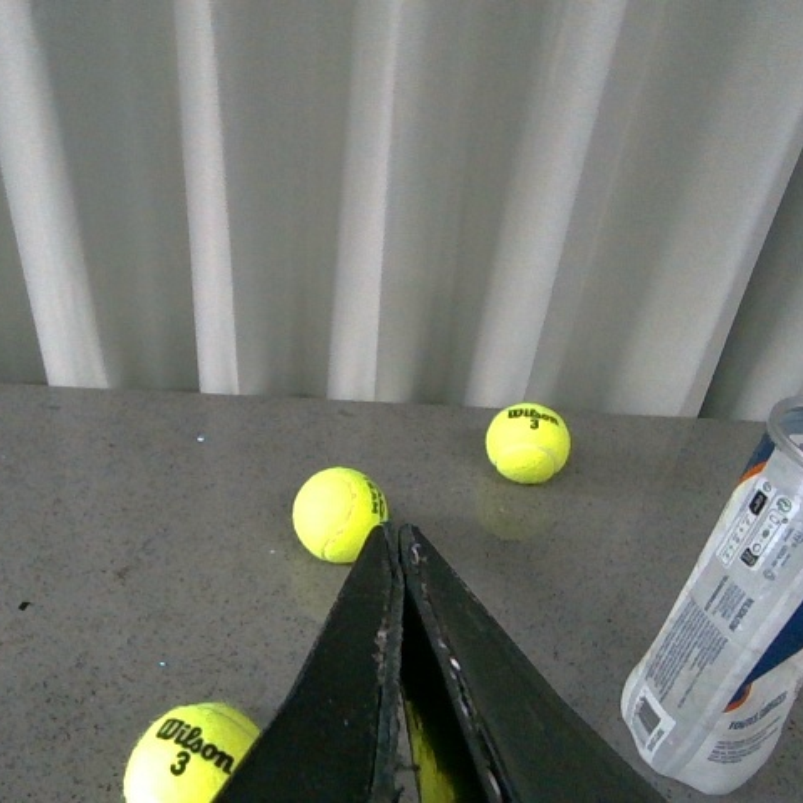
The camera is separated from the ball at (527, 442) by 54.9 centimetres.
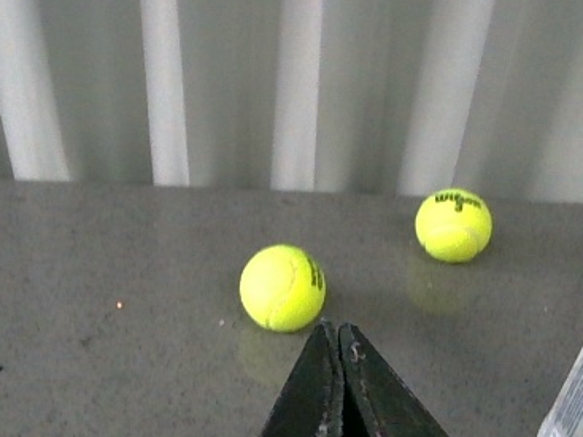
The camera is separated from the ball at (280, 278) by 48.3 centimetres.
